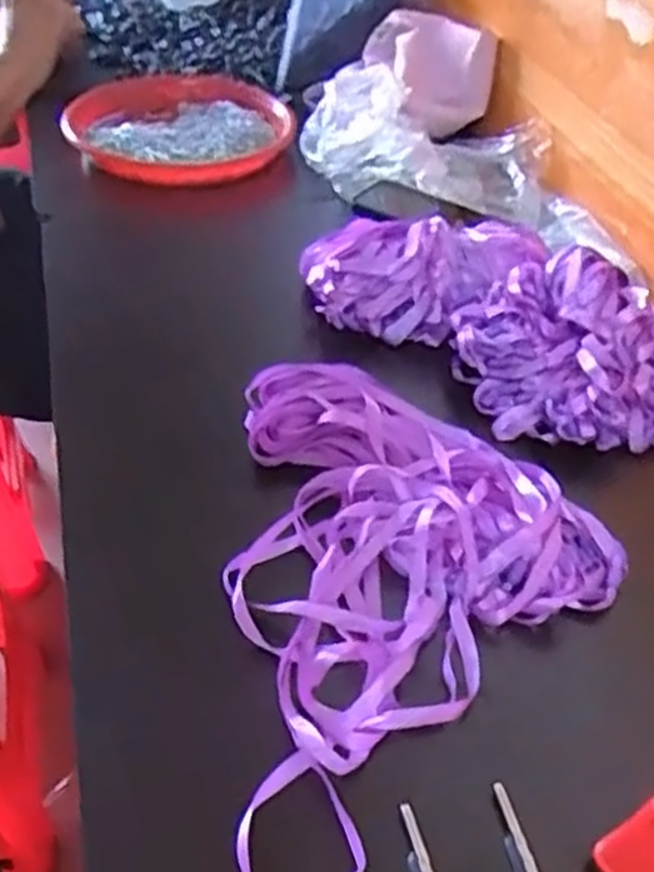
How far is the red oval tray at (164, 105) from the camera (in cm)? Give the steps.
Edges: (60, 131), (296, 131)
Real size ~ 26.1 cm
Size in pixels = 296 - 60 = 236 px
Focal length ~ 880 px
Depth = focal length * real size / size in pixels = 880 * 26.1 / 236 = 97.3 cm
